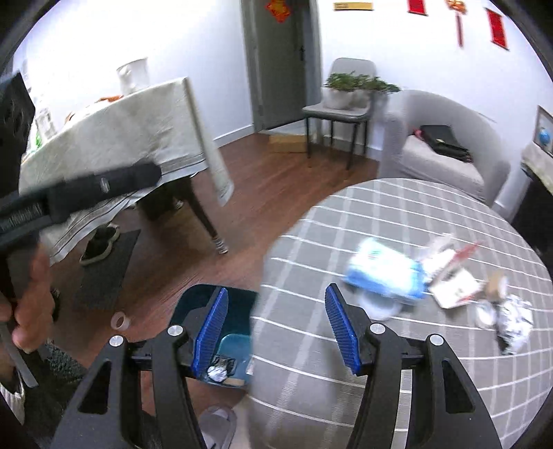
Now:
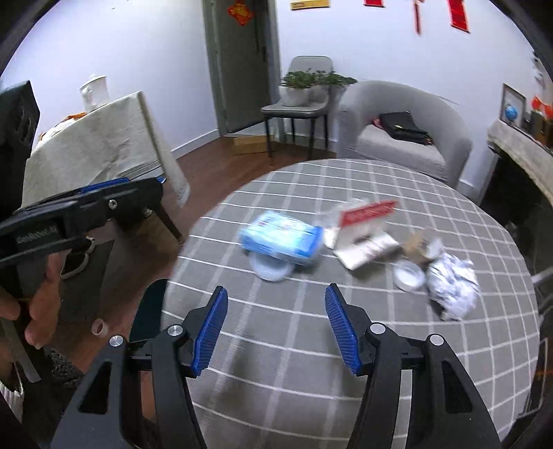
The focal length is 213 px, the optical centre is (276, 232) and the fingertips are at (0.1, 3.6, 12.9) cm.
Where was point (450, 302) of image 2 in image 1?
[514, 339]
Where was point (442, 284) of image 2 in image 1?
[510, 324]
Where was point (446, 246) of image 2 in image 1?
[506, 283]
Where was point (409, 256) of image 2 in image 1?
[488, 296]
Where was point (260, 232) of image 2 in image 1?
[372, 268]
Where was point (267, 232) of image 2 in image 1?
[379, 268]
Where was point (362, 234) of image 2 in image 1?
[448, 271]
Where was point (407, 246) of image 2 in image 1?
[489, 287]
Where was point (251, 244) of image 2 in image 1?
[361, 281]
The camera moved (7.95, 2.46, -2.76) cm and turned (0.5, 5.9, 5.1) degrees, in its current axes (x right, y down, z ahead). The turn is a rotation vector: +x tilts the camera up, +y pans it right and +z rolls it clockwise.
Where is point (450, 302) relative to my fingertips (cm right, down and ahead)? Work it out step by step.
Same point in image 1: (514, 339)
Lens distortion: too large to triangulate
Estimated depth ~ 12.6 cm
Right of the camera ~ 14.6 cm
Down from the camera ~ 5.8 cm
Offset = (right, down, depth) - fingertips = (14.6, 5.8, 12.6) - (0.1, 3.6, 12.9) = (14.5, 2.2, -0.3) cm
If I closed now, would that point be between the fingertips? no
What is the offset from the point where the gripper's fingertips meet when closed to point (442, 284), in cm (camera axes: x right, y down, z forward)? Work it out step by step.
Same point in image 1: (510, 324)
Lens distortion: too large to triangulate
Estimated depth ~ 13.5 cm
Right of the camera ~ 14.0 cm
Down from the camera ~ 4.4 cm
Offset = (right, down, depth) - fingertips = (14.0, 4.4, 13.5) - (0.1, 3.6, 12.9) = (13.9, 0.8, 0.6) cm
If I closed now, would that point be between the fingertips? no
